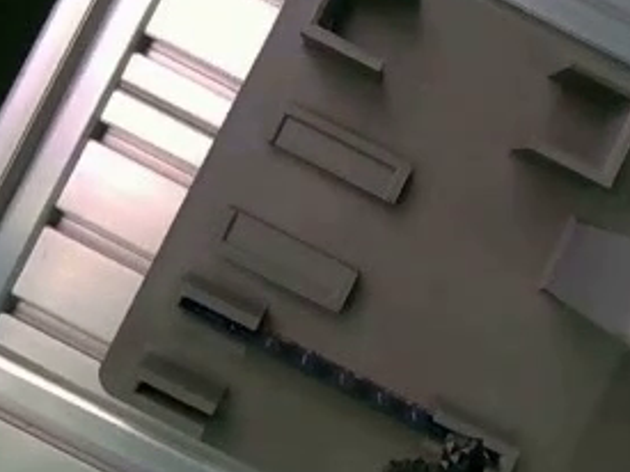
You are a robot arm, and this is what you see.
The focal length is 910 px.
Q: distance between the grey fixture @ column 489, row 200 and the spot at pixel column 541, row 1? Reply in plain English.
Close to 8.5 centimeters.

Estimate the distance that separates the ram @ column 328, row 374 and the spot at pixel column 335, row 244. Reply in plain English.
Straight line: 5.1 centimeters.

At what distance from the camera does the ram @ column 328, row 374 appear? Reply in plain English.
36.2 centimeters.

